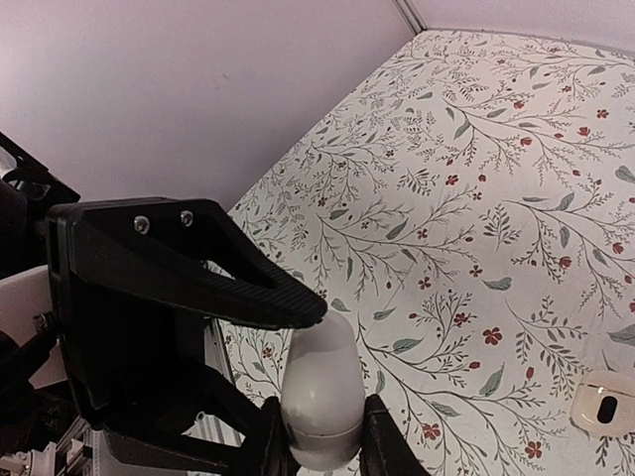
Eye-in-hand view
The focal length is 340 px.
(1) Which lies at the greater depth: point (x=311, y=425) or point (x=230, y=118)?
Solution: point (x=230, y=118)
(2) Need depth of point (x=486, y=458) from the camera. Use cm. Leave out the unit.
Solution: 19.9
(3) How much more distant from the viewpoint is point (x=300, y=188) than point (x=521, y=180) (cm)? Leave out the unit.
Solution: 26.6
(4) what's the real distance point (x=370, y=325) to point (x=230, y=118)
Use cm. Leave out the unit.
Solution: 54.3
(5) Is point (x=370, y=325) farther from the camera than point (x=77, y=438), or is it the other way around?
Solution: point (x=77, y=438)
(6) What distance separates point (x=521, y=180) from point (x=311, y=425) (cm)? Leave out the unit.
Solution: 34.3
